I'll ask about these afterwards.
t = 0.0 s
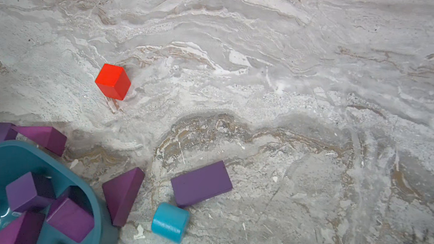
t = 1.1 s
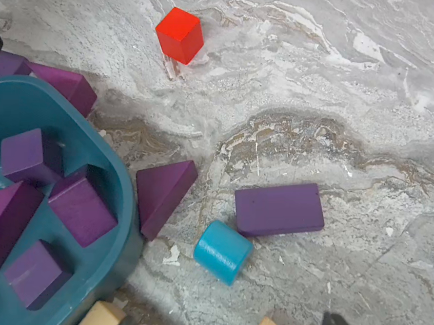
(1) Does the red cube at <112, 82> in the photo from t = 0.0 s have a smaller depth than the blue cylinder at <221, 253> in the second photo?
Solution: No.
